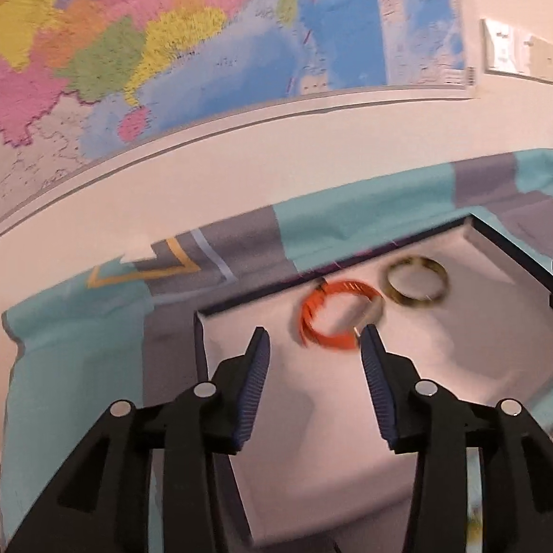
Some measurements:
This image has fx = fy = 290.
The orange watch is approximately 6.3 centimeters in width.
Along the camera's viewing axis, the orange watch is 20.6 centimeters out.
